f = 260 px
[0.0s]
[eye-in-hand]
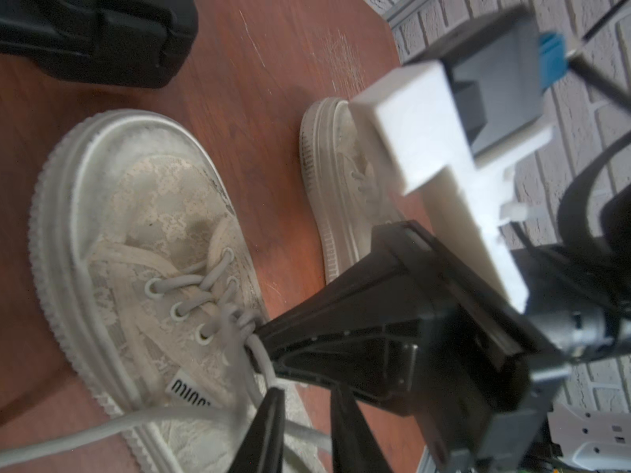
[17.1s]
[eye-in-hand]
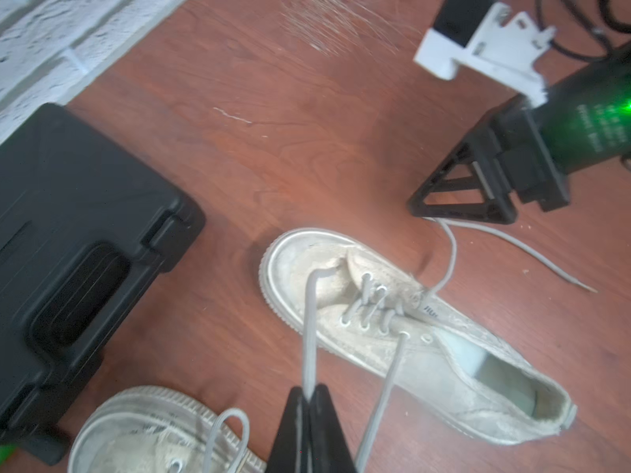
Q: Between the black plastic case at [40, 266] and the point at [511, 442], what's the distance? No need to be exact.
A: Approximately 39 cm.
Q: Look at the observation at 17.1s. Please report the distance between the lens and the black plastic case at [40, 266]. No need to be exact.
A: Approximately 21 cm.
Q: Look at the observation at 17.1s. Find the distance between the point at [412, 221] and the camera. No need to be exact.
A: Approximately 29 cm.
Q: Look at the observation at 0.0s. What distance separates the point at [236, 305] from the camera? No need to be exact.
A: Approximately 14 cm.
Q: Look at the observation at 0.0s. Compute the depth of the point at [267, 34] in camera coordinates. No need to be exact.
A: Approximately 29 cm.
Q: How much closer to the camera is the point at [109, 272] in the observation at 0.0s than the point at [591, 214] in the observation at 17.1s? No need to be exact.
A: 18 cm.
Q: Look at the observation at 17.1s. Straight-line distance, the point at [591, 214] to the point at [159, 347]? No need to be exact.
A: Approximately 47 cm.
